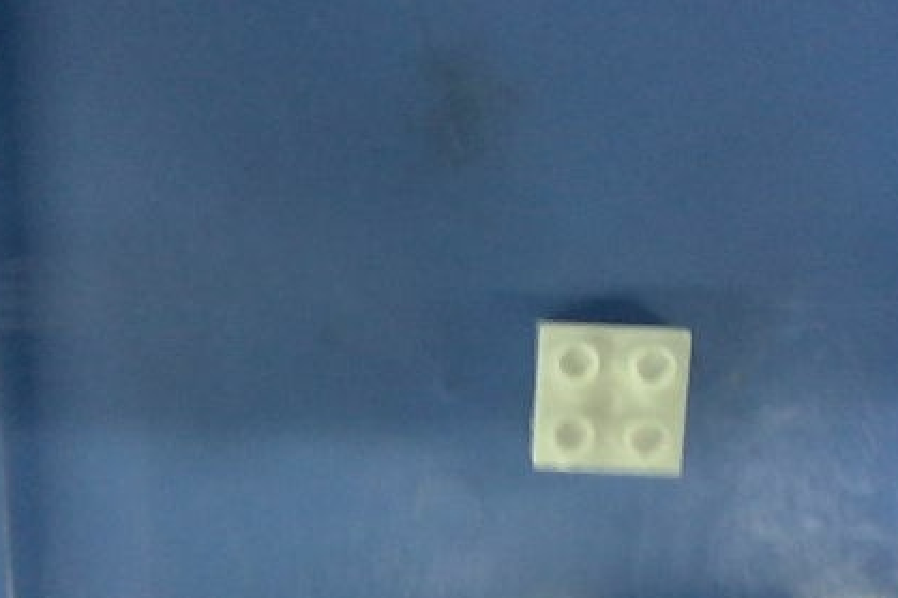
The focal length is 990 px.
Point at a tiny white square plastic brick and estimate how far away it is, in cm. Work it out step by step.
Position in the image: (609, 410)
Opposite edges: (533, 394), (683, 402)
Span in pixels = √((683 − 533)² + (402 − 394)²) = 150 px
Physical span ≈ 3.5 cm
Distance from the camera = focal length × physical span ÷ span in pixels = 990 × 3.5 ÷ 150 = 23.1 cm
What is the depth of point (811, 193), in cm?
23.6
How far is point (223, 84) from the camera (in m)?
0.239
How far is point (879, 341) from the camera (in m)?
0.239
